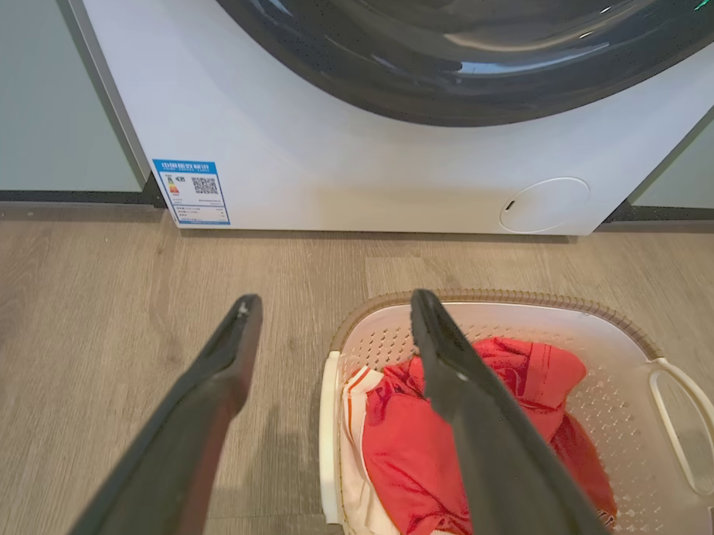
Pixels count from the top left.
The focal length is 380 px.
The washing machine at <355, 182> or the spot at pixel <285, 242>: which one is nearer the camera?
the washing machine at <355, 182>
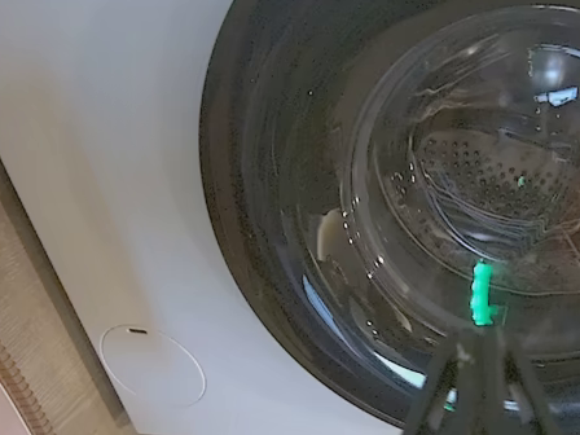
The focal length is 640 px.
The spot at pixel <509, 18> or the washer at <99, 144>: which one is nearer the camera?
the spot at pixel <509, 18>
